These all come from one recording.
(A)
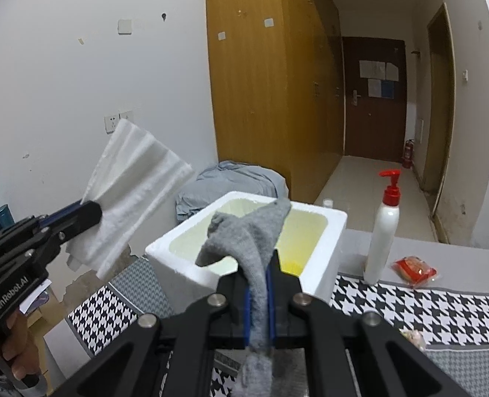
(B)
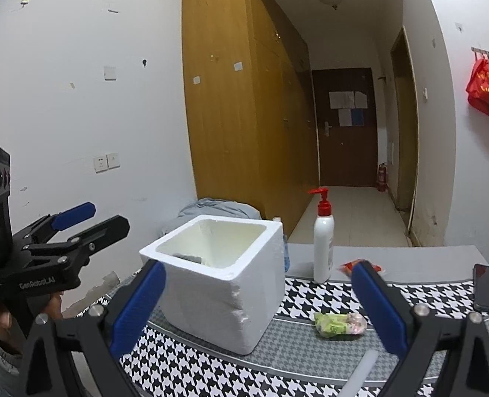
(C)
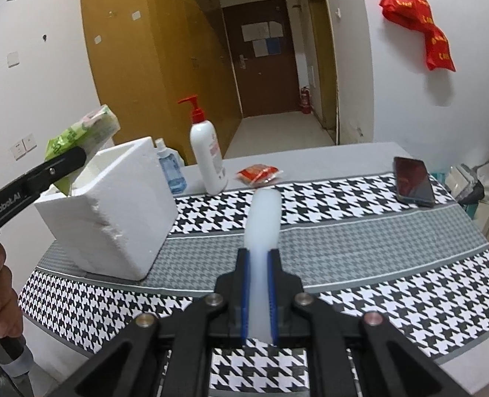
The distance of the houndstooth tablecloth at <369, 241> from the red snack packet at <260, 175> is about 24 centimetres.
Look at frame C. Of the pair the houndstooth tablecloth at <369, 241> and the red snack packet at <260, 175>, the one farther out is the red snack packet.
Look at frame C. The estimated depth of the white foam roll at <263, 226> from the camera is 14 centimetres.
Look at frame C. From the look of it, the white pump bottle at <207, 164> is 43 centimetres from the camera.
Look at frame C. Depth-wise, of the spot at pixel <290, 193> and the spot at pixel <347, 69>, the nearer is the spot at pixel <290, 193>.
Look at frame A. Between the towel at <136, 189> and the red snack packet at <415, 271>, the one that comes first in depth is the towel.
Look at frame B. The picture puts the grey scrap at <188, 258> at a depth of 31 centimetres.
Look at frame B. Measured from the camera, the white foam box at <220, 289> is 26 centimetres away.
